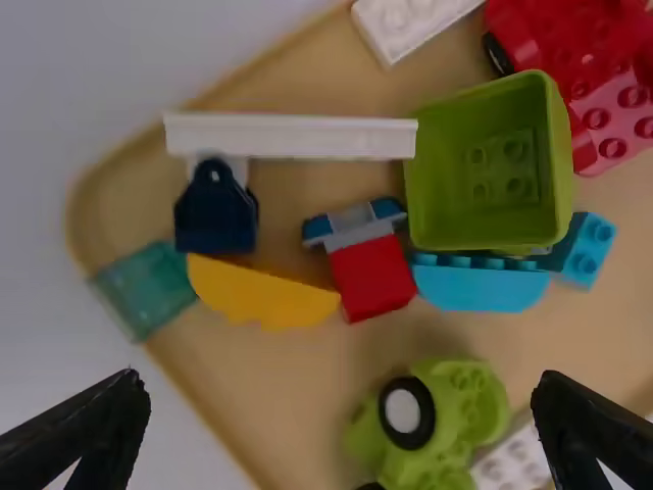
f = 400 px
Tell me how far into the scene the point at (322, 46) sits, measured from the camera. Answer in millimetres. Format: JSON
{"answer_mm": 193}
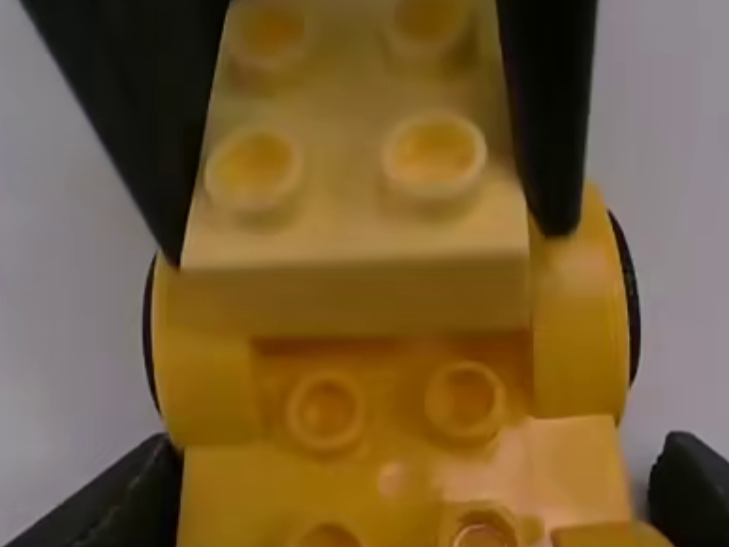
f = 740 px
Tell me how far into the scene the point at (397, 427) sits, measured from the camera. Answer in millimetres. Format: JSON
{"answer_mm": 84}
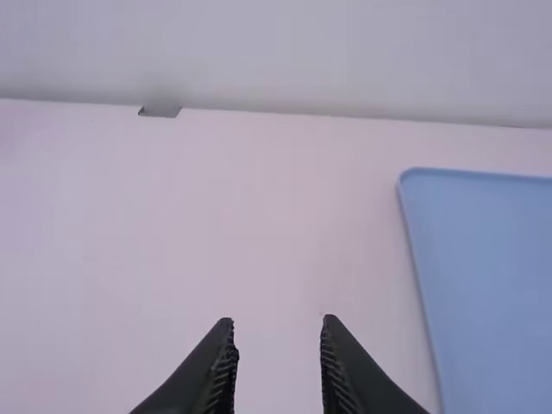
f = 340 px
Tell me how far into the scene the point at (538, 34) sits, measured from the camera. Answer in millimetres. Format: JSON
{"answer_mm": 457}
